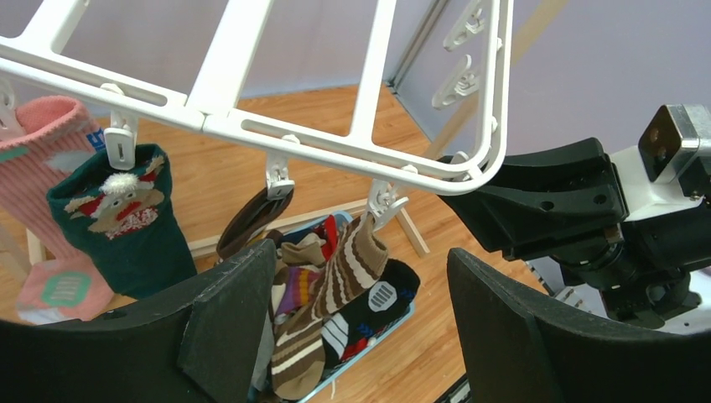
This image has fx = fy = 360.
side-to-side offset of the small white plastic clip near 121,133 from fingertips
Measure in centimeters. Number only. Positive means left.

13.8

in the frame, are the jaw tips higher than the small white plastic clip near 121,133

No.

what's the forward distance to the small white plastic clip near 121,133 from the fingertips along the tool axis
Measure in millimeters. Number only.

79

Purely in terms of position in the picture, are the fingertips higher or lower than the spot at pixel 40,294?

Higher.

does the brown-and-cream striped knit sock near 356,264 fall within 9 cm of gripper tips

No.

